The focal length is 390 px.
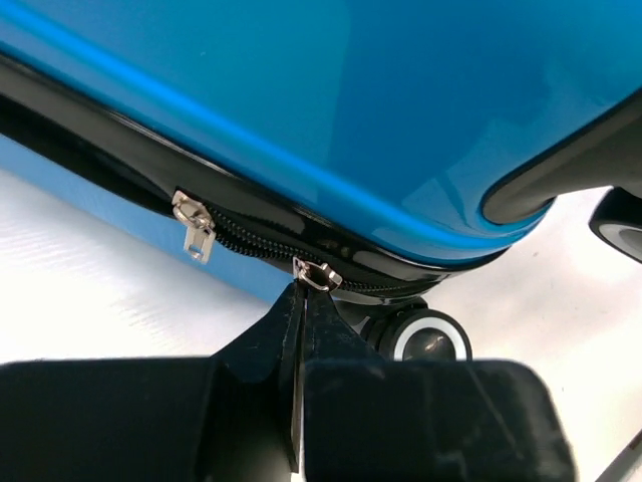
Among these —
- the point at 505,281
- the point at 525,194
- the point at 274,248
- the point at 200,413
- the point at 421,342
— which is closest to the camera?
the point at 200,413

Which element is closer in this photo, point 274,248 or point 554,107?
point 554,107

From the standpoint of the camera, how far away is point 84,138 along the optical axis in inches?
4.84

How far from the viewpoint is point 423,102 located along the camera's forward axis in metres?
0.09

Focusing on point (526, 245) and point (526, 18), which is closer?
point (526, 18)

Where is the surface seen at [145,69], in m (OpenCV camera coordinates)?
(-0.045, -0.045, 0.099)

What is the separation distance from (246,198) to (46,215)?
0.528 feet

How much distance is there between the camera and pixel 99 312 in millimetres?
210

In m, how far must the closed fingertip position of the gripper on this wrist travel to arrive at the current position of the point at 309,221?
0.04

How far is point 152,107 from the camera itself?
105 mm

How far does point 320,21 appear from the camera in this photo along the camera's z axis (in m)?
0.08

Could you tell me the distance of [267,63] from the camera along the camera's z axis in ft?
0.29

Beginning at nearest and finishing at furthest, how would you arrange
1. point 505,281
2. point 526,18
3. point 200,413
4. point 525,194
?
point 200,413 < point 526,18 < point 525,194 < point 505,281

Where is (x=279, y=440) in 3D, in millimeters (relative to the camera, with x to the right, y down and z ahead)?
(-7, 31, 63)

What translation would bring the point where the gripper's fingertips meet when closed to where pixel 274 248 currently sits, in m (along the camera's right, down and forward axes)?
(-0.011, -0.016, -0.015)

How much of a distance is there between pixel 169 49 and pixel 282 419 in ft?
0.28

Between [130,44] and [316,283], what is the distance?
8.7cm

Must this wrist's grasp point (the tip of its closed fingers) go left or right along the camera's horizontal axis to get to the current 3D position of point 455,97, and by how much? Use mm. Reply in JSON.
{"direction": "right", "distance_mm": 34}

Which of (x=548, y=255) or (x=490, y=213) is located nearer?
(x=490, y=213)

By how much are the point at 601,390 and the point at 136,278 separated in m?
0.37

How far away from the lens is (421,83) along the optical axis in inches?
3.22

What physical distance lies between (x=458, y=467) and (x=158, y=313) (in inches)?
8.65

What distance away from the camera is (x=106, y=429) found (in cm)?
3.0

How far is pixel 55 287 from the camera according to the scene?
20.6 centimetres

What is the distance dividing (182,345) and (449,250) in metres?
0.16

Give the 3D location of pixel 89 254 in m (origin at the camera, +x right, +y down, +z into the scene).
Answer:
(-0.131, 0.004, 0.217)

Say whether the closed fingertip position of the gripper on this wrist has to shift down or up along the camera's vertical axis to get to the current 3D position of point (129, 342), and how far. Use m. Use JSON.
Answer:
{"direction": "down", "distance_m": 0.036}
